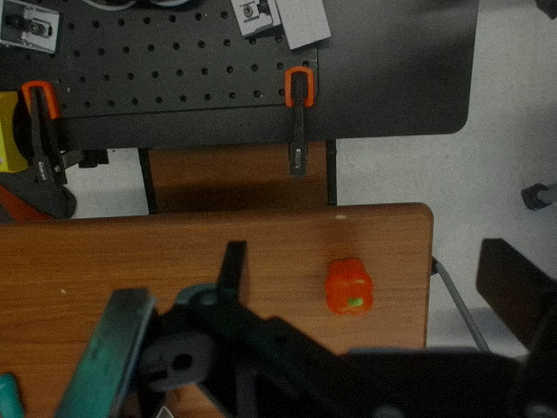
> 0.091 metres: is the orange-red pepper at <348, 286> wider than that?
No
